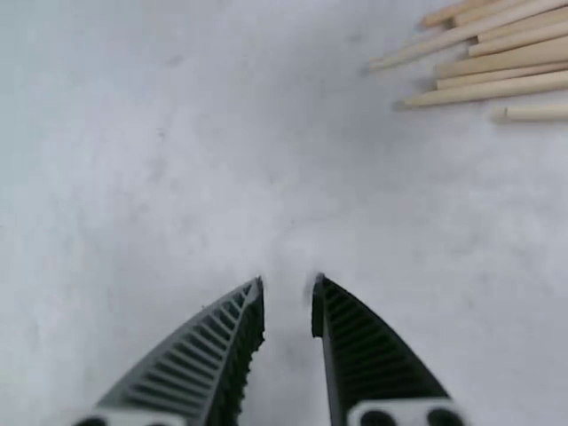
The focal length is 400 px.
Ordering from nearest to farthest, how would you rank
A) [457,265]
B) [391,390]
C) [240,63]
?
1. [391,390]
2. [457,265]
3. [240,63]

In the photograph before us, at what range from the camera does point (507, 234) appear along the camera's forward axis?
12.8 centimetres

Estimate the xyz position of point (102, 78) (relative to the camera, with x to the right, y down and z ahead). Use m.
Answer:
(-0.090, -0.067, 0.200)

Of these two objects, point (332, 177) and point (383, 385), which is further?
point (332, 177)

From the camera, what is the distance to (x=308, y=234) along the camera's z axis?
0.15m

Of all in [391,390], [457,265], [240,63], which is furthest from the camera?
[240,63]

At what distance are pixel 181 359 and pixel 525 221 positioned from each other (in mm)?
110

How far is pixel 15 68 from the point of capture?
222 millimetres

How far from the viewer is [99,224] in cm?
18.1

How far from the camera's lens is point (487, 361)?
0.12m

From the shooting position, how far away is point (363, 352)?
0.10 meters

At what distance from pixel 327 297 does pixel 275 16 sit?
0.409 feet

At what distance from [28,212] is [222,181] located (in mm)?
103

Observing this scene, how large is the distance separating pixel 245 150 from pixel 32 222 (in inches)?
4.40

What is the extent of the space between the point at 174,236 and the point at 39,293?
71 millimetres

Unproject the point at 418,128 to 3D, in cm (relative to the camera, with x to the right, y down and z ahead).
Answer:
(4.8, -3.1, 14.4)

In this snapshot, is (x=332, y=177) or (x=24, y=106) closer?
(x=332, y=177)

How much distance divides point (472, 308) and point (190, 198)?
0.372ft

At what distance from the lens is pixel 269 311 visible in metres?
0.15

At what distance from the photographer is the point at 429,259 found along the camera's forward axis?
0.439ft

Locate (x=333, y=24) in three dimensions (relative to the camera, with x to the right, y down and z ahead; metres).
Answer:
(0.020, -0.077, 0.164)

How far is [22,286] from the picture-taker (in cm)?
18.6

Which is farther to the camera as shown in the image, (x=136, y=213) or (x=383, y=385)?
(x=136, y=213)
